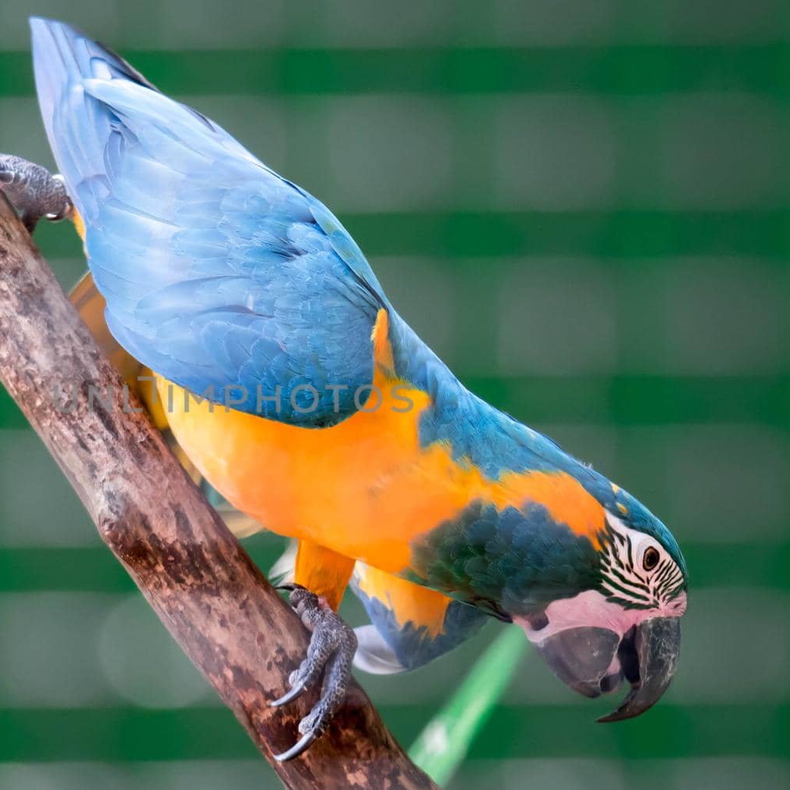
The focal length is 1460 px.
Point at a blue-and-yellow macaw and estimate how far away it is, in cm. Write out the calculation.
Pixel: (330, 400)
Endpoints: (36, 81), (648, 706)
Size in pixels = √((648 − 36)² + (706 − 81)²) = 875 px
Physical size ≈ 41.0 cm
Depth = focal length × physical size ÷ size in pixels = 1460 × 41.0 ÷ 875 = 68.4 cm
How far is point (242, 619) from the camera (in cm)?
66.9
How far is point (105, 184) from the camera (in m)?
0.715
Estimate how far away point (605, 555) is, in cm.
66.5
